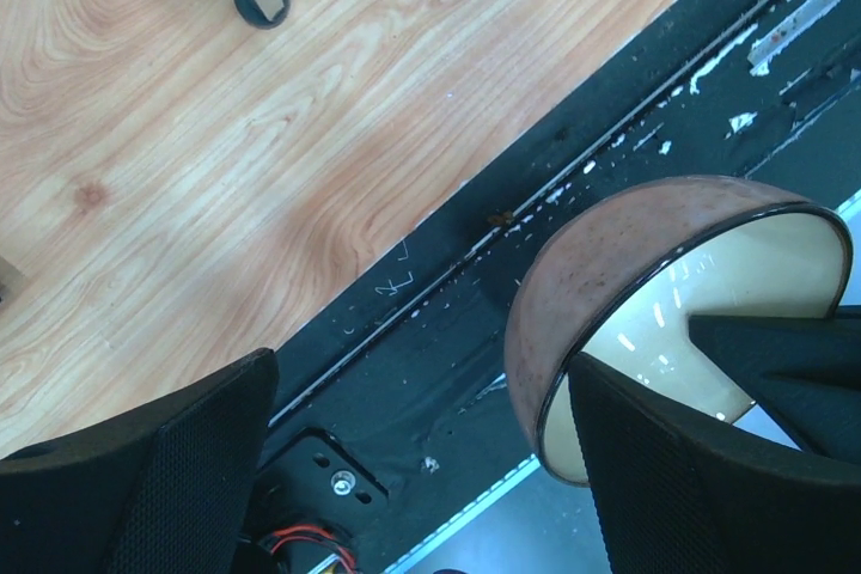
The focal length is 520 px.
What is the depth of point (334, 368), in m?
0.290
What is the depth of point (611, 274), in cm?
14.8
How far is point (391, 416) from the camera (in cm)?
29.5
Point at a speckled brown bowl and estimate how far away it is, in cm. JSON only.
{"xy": [694, 245], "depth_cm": 14.0}
